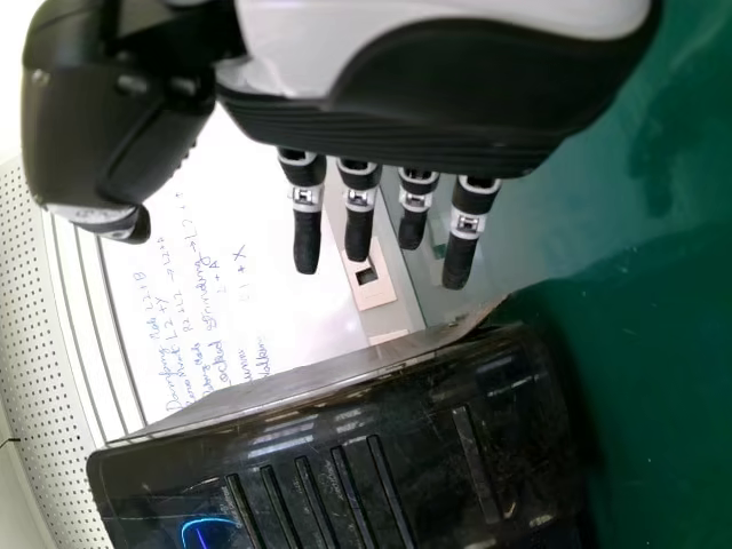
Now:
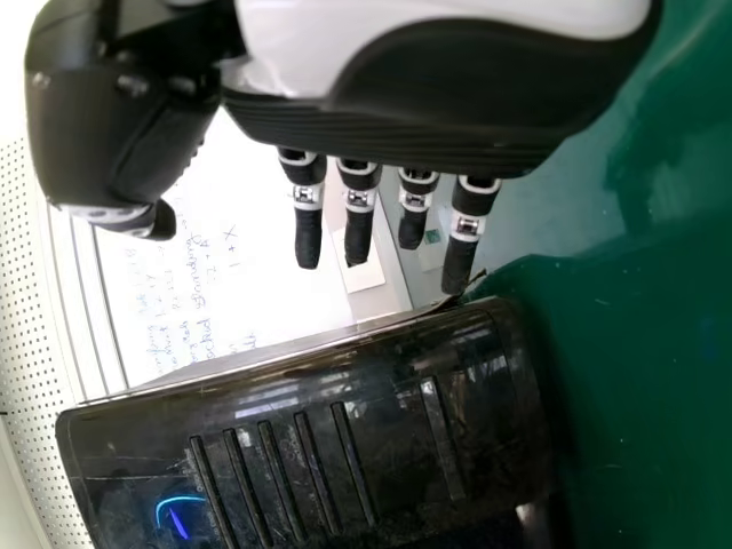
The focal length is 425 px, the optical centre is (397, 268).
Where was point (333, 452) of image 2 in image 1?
[370, 484]
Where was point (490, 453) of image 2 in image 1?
[522, 476]
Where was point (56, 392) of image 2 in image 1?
[69, 418]
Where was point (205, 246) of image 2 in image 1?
[214, 267]
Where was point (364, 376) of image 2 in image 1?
[397, 409]
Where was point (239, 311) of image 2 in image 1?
[251, 331]
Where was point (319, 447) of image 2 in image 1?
[357, 480]
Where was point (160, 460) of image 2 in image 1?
[197, 498]
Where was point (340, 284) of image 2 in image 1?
[350, 301]
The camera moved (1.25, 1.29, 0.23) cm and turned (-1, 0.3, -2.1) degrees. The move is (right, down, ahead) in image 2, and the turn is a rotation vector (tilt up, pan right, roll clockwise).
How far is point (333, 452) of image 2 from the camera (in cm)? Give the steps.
Same point in image 1: (370, 484)
Lens distortion: too large to triangulate
Depth by eye ≈ 18.7 cm
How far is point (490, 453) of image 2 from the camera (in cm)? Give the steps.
Same point in image 1: (522, 476)
Lens distortion: too large to triangulate
Depth by eye ≈ 19.2 cm
